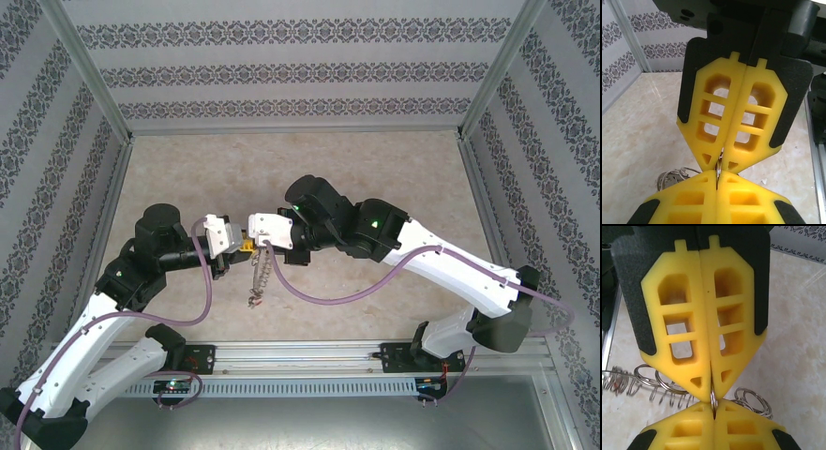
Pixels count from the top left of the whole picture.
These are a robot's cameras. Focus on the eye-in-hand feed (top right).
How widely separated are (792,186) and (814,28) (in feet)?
1.212

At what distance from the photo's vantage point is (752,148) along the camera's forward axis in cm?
9.1

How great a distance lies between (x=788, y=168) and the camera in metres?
0.409

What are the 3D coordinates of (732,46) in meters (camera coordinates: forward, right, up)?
(0.076, 0.008, 0.027)

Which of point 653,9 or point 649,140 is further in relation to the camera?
point 653,9

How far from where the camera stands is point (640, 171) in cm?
47.4

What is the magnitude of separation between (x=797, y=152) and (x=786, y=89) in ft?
1.338

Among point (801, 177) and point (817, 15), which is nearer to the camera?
point (817, 15)

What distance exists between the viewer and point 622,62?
82.7cm

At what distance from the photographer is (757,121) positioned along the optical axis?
0.091 meters

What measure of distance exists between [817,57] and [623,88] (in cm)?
87.6

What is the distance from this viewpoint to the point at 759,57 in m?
0.074

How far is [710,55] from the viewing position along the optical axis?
0.078 m

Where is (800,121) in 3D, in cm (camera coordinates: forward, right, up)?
(49.9, 23.6, -2.7)

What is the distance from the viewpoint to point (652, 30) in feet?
2.651

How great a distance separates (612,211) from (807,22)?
499 mm

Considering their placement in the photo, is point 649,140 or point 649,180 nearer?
point 649,180
